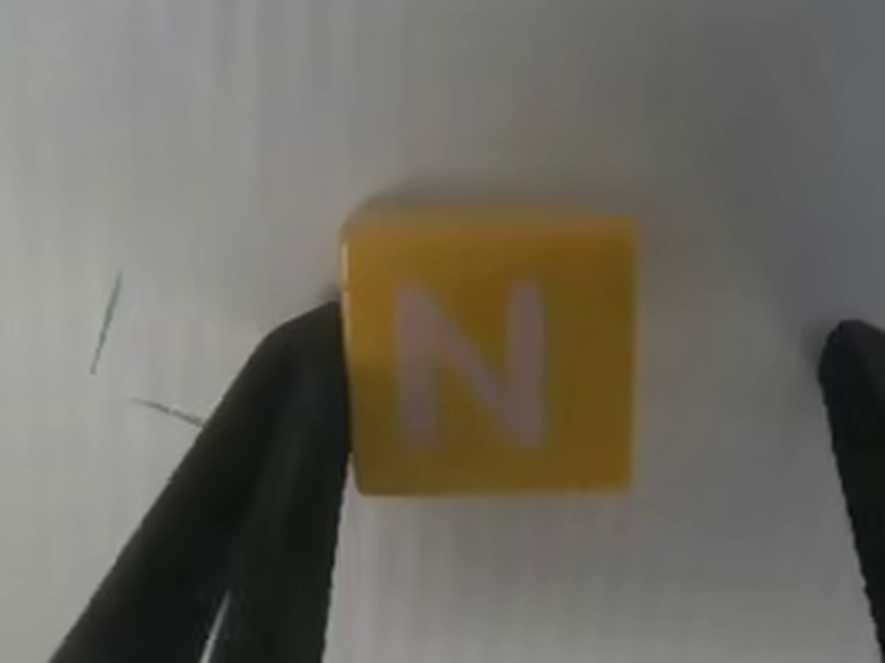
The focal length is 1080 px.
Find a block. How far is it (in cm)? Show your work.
Pixel: (488, 286)
Edges: (346, 348), (634, 348)
Size in the image = 634 - 346 = 288 px
True size: about 3.1 cm
Depth = focal length * true size / size in the image = 1080 * 3.1 / 288 = 11.6 cm
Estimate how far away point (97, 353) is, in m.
0.122
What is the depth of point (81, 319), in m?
0.121
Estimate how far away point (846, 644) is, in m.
0.136
